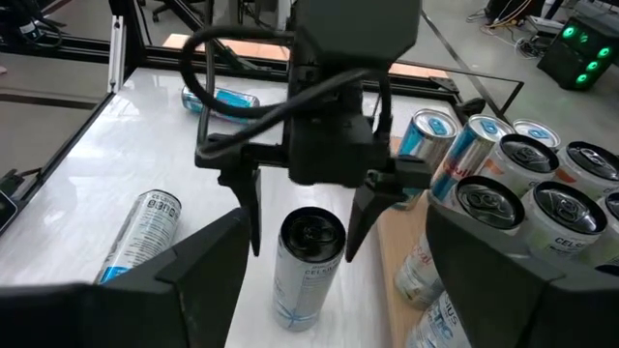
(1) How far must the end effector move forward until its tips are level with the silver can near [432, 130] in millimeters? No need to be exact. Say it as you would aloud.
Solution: Two hundred forty-four millimetres
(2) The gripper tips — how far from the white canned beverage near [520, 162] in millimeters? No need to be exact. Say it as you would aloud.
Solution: Two hundred sixty-one millimetres
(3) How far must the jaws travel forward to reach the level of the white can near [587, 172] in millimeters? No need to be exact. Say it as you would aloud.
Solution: One hundred seventy-five millimetres
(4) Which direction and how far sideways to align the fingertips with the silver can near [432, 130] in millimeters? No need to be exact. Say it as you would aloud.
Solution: Right: one hundred twenty-seven millimetres
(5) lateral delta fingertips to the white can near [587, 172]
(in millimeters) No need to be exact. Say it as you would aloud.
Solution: Right: two hundred fifty-one millimetres
